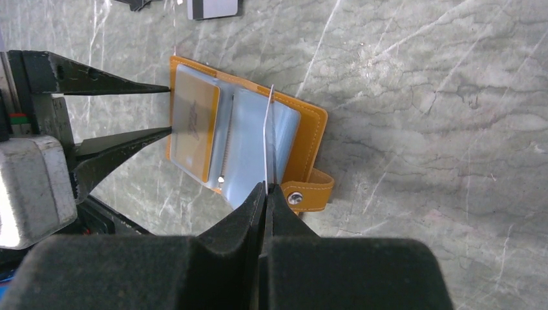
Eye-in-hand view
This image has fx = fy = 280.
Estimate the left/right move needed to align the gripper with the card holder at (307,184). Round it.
Taken left-right from the claw, the card holder at (307,184) is located 1 inch right.

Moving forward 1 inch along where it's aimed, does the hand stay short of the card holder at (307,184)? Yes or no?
no

